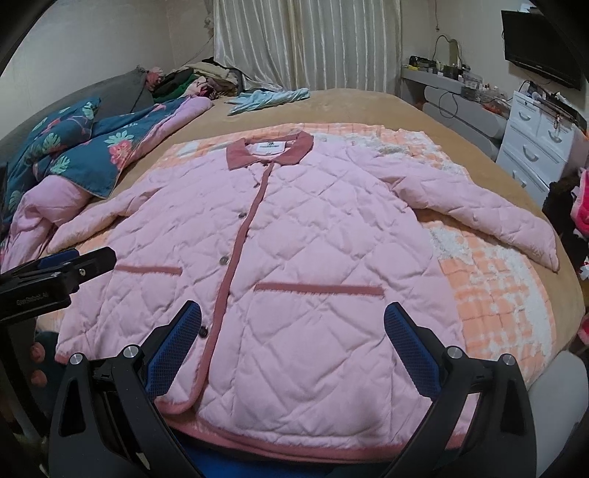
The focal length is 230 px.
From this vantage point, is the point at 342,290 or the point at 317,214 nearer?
the point at 342,290

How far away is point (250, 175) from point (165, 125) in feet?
2.746

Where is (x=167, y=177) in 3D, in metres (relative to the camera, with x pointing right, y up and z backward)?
(-0.331, 0.170, -0.512)

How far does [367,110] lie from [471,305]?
39.63 inches

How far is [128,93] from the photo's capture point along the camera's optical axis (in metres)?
1.260

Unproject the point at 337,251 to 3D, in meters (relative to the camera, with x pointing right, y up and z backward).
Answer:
(0.056, -0.013, -0.283)

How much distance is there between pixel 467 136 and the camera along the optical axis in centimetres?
119.1

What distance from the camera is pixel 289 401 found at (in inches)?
6.45

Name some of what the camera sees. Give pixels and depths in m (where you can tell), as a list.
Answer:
- orange-and-white checked blanket (490,279)
- pink quilted jacket (295,235): 0.312 m

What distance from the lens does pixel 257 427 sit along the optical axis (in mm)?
156

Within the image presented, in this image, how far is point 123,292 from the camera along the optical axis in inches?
9.72

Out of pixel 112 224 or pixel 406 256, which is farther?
pixel 112 224

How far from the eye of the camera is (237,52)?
1.940m

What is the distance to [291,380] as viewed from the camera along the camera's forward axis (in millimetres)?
174

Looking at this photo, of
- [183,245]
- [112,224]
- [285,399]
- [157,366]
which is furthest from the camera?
[112,224]

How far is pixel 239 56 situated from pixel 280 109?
192.3 cm

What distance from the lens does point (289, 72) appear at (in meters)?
2.158

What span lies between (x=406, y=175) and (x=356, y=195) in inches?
4.32
